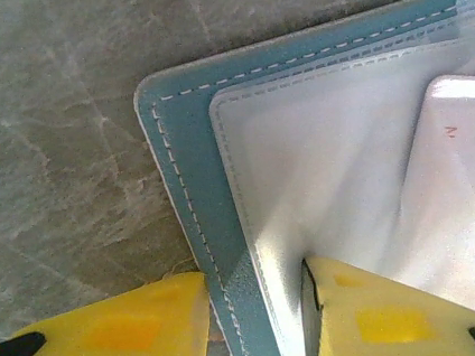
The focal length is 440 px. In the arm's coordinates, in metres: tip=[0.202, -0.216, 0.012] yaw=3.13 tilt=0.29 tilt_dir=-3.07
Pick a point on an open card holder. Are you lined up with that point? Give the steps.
Open card holder: at (189, 174)
Spot straight below the gripper: (254, 280)
Error right in the image ≈ -0.011 m
Error up in the image ≈ 0.027 m
Image right, in the arm's axes = (cos(yaw), sin(yaw)) = (cos(3.13), sin(3.13)) = (-1.000, 0.012)
Image up, in the arm's axes = (-sin(yaw), cos(yaw)) = (-0.012, -1.000)
Move = error right × image right + error up × image up = -0.011 × (-1.000, 0.012) + 0.027 × (-0.012, -1.000) = (0.011, -0.027) m
New position = tip + move = (0.202, -0.216) + (0.011, -0.027) = (0.213, -0.243) m
Length of the move = √(0.011² + (-0.027)²) = 0.029 m
Lined up (within 0.02 m)? 0.029 ≥ 0.02, so no
